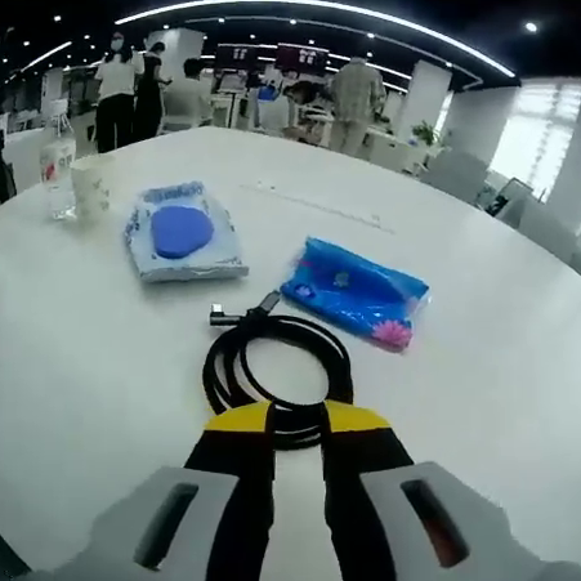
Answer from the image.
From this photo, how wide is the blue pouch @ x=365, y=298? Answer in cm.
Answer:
7.1 centimetres
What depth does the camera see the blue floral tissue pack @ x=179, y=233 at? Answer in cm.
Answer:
28.5 centimetres
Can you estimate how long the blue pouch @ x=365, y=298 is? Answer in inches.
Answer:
4.8 inches
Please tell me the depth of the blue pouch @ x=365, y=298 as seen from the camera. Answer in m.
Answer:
0.262 metres
